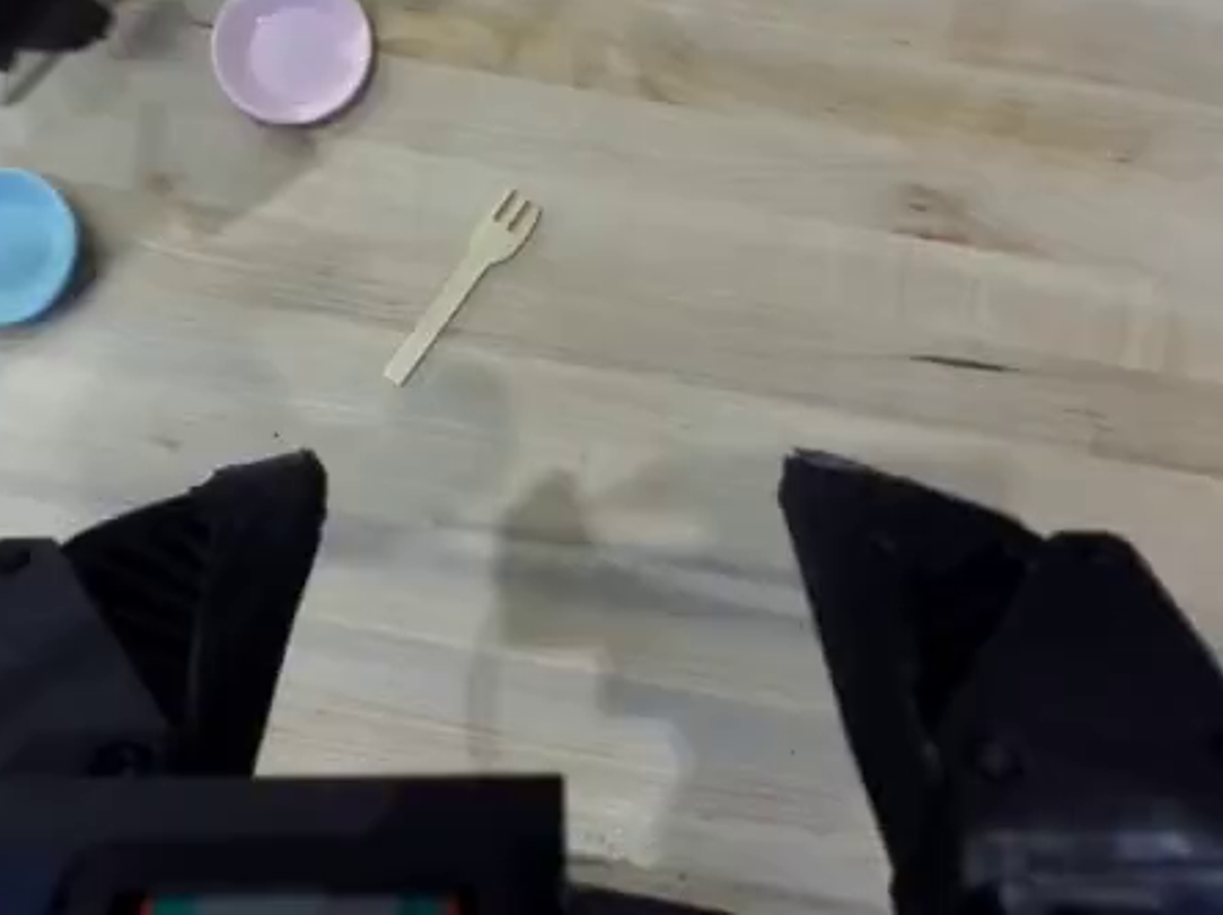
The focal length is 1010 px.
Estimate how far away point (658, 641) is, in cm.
47.9
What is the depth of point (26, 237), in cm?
49.7
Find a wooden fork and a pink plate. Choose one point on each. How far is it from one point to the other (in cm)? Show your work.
Wooden fork: pixel (509, 226), depth ≈ 49.2 cm
Pink plate: pixel (295, 26), depth ≈ 50.1 cm
Gap in the image plane ≈ 14.8 cm
Depth gap = 50.1 - 49.2 = 0.9 cm
Total distance = sqrt(gap in the image plane^2 + depth gap^2) = sqrt(14.8^2 + 0.9^2) = 14.8 cm
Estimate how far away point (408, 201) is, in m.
0.498
